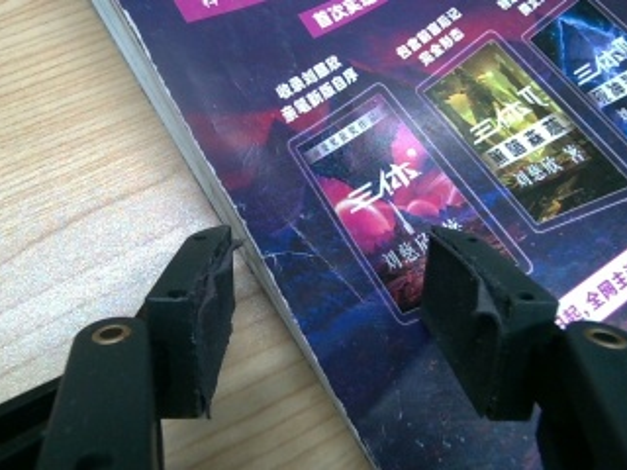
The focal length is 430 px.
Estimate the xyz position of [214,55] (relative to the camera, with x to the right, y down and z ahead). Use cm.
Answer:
(-2.7, -4.9, 11.4)

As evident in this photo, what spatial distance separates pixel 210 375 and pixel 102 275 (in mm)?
51

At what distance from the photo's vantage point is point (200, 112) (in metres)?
0.105

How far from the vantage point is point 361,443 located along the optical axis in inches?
3.40

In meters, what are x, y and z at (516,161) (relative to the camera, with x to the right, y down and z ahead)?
(0.053, -0.019, 0.115)

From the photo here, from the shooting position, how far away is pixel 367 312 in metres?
0.095

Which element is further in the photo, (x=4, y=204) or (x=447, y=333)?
(x=4, y=204)

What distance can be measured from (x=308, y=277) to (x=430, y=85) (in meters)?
0.067

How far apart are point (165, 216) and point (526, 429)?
99 millimetres

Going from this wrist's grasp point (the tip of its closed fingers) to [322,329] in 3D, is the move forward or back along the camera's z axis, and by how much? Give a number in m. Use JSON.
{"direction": "back", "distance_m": 0.022}

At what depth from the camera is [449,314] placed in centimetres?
8.5

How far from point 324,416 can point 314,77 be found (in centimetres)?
8.7

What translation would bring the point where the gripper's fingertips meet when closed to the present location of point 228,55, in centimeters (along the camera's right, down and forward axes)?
(-2.6, -5.7, 0.1)

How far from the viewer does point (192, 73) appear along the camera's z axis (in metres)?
0.110

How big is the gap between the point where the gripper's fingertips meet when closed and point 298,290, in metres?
0.021

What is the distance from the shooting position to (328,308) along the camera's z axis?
0.308 feet

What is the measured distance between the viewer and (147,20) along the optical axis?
0.377 ft

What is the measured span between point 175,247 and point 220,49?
5.6 centimetres

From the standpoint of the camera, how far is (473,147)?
0.377 feet

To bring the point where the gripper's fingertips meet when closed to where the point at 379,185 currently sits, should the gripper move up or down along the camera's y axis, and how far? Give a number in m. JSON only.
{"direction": "up", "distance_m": 0.020}

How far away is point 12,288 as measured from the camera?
10.1 centimetres

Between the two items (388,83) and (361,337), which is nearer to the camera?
(361,337)

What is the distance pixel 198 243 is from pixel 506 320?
5.6cm

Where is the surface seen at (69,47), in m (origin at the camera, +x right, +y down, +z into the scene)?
(-0.077, -0.059, 0.129)
